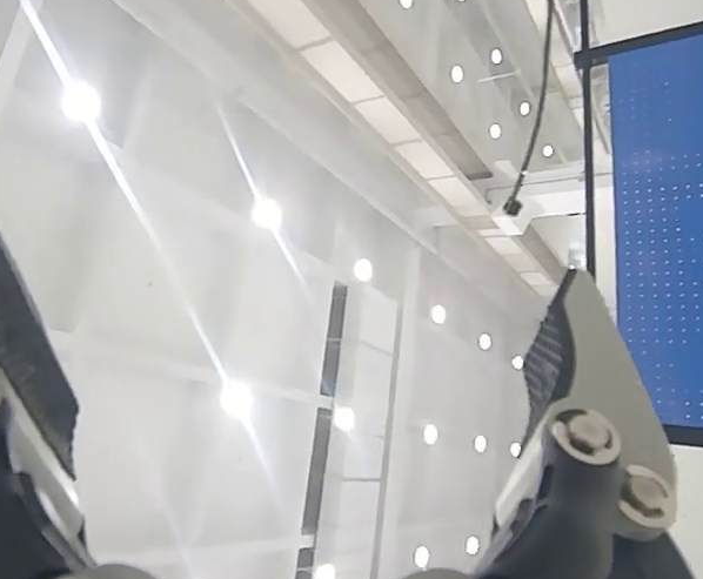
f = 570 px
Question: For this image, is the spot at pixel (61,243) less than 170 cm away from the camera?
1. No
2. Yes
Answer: 1.

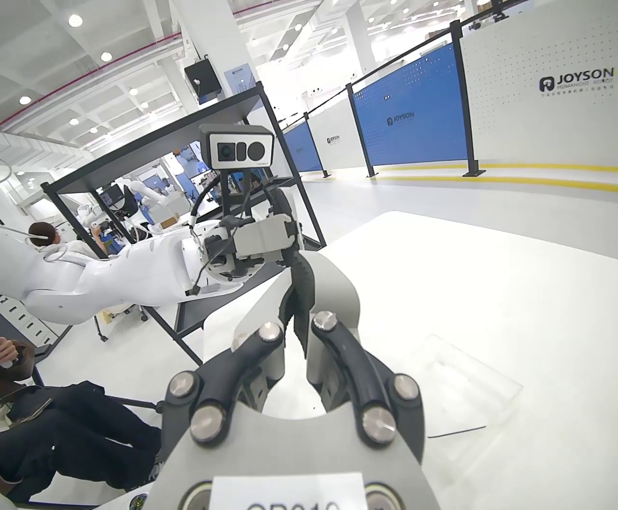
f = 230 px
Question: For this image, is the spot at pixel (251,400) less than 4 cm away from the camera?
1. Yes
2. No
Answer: 2.

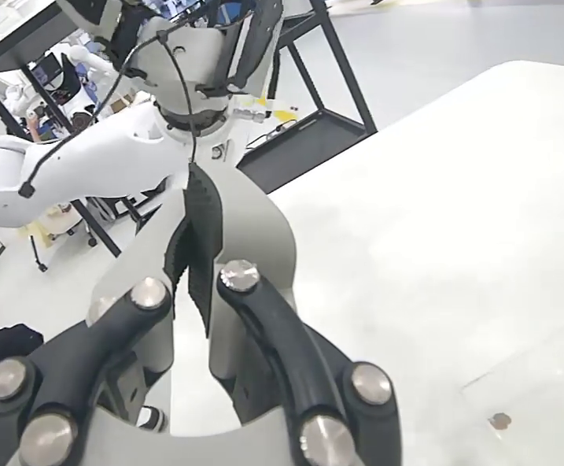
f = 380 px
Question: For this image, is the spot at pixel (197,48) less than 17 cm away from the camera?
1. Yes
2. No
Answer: 2.

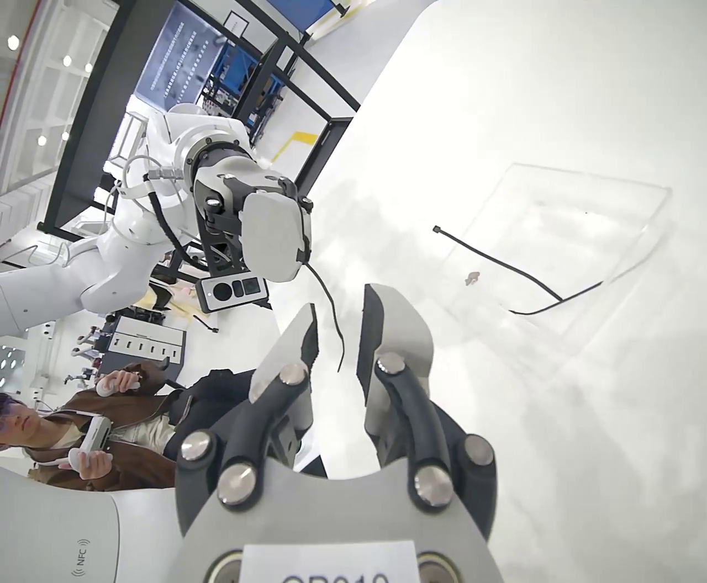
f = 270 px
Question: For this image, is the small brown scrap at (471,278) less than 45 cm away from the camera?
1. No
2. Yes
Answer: 2.

